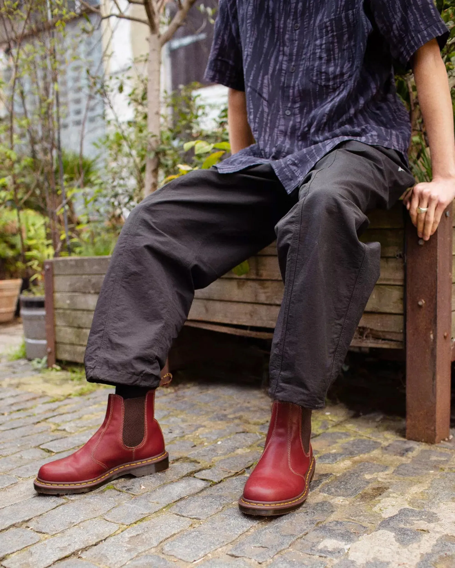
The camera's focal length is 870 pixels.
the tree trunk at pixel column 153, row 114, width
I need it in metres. 0.040
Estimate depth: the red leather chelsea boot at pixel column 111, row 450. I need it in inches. 67.5
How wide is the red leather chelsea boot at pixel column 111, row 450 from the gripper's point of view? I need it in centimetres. 11.7
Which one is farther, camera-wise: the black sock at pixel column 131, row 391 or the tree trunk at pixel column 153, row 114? tree trunk
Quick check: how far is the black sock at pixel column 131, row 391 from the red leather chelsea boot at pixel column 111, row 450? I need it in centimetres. 12.1
